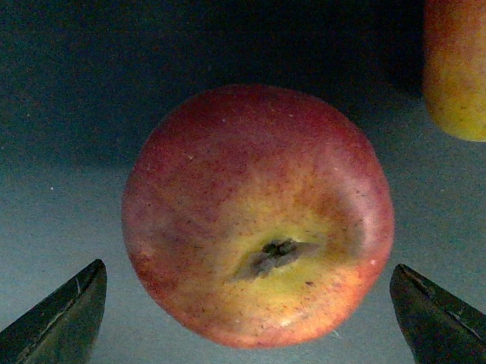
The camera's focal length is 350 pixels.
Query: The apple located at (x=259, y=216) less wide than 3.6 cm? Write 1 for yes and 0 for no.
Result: 0
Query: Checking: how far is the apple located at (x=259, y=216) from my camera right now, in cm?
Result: Around 7.6 cm
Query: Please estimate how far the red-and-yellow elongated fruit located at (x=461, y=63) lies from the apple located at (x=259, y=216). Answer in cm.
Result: Around 8.1 cm
